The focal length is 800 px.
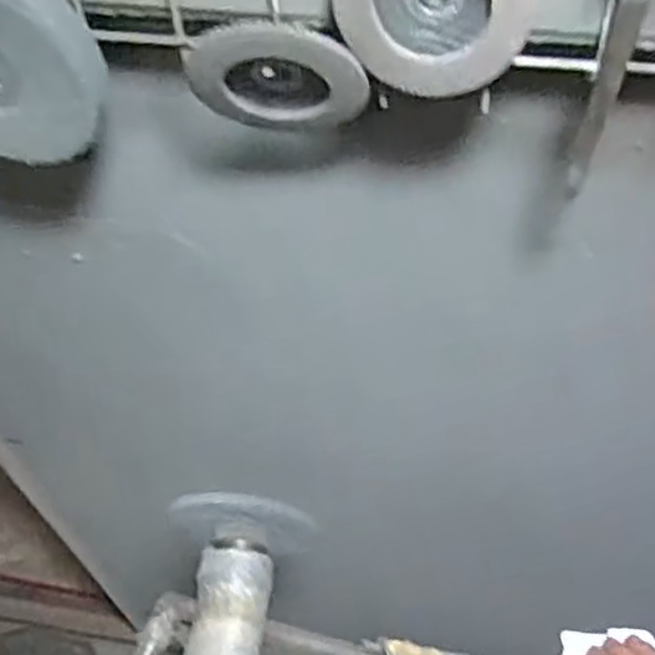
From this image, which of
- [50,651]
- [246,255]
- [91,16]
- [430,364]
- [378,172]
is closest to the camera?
[91,16]

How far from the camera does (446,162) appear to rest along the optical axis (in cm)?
53.2

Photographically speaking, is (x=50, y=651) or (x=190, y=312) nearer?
(x=190, y=312)

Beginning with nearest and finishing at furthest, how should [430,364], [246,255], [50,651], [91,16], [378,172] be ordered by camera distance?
[91,16] < [378,172] < [246,255] < [430,364] < [50,651]

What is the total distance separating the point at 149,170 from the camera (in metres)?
0.584

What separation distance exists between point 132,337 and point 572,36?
1.518 ft

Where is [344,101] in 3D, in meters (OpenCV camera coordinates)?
(0.011, -0.118, 0.455)

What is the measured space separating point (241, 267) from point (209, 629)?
282 millimetres

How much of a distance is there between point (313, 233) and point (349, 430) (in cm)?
23.8

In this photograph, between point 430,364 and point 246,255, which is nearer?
point 246,255

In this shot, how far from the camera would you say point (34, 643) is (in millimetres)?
1318

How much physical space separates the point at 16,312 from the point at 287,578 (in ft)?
1.326

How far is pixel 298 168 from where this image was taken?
565mm

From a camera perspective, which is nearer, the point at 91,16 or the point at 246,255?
the point at 91,16

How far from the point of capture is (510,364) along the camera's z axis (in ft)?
2.228

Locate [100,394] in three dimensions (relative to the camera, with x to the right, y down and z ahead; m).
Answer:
(-0.225, 0.071, 0.813)

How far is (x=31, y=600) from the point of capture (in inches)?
55.07

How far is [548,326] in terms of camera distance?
62.4 centimetres

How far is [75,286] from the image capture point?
0.676m

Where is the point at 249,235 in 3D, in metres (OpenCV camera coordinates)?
(-0.057, -0.065, 0.623)

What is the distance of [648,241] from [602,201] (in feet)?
0.174

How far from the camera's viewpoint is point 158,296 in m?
0.684

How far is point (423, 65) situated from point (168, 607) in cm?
47.4
